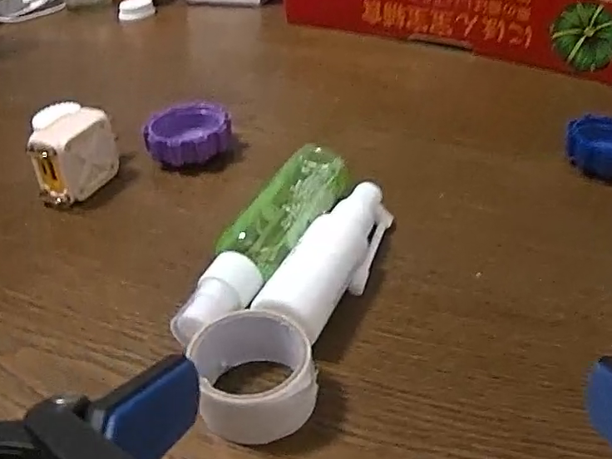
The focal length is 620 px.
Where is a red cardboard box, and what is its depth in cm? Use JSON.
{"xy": [535, 4], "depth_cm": 47.0}
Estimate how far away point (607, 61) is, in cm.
47.0
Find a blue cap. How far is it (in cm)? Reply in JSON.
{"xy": [604, 146], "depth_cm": 36.2}
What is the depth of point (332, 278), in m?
0.25
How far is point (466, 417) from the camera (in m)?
0.22
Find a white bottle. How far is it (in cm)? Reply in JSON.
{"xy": [333, 255], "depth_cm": 25.5}
